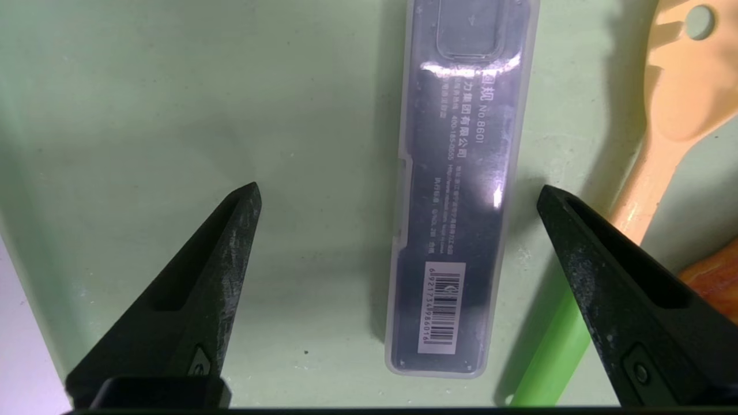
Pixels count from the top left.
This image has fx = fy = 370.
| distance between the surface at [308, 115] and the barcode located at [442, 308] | 7.8cm |
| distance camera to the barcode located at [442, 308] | 12.4cm |
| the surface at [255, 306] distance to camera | 14.1cm |
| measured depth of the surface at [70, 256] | 13.7cm |
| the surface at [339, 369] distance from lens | 14.7cm |
